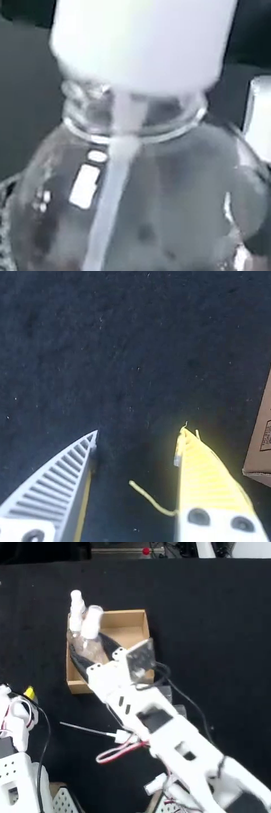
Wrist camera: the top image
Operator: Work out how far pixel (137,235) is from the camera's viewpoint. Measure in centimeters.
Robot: Approximately 9.8 centimeters.
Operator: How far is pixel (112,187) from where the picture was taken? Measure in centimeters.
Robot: Approximately 9.8 centimeters.
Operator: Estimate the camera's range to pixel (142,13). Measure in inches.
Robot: Approximately 3.3 inches.
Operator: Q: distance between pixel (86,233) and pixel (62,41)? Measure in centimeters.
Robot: Approximately 2.9 centimeters.
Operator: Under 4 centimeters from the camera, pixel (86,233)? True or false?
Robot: False.
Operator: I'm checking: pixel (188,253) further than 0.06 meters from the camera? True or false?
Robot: True.
